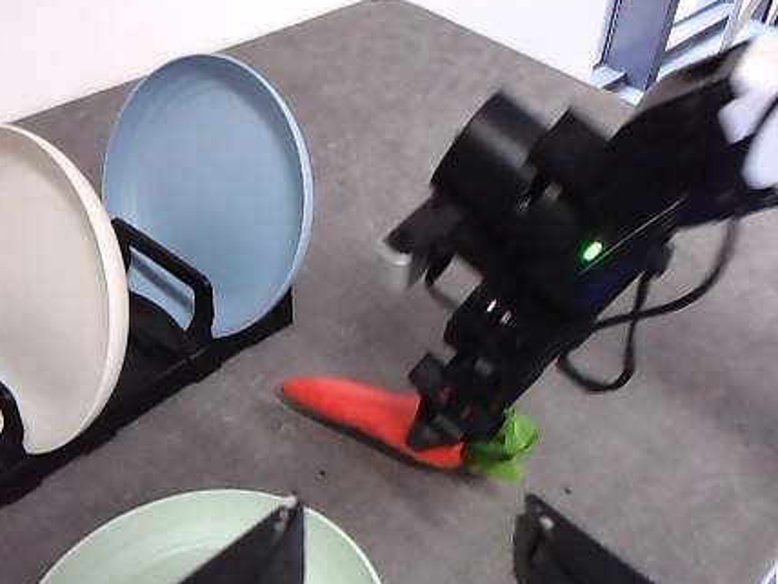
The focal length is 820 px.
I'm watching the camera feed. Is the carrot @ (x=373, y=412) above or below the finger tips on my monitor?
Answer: Above.
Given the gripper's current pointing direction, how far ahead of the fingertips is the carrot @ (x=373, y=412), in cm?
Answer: About 38.9 cm.
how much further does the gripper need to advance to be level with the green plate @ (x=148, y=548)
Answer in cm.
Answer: About 29.4 cm.
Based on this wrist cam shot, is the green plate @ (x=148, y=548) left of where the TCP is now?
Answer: Yep.
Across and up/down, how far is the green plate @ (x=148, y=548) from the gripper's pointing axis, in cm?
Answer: 15.3 cm left / 19.9 cm down.
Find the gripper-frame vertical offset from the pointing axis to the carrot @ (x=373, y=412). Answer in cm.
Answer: 15.6 cm down.
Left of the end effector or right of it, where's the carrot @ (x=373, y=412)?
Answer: Left.
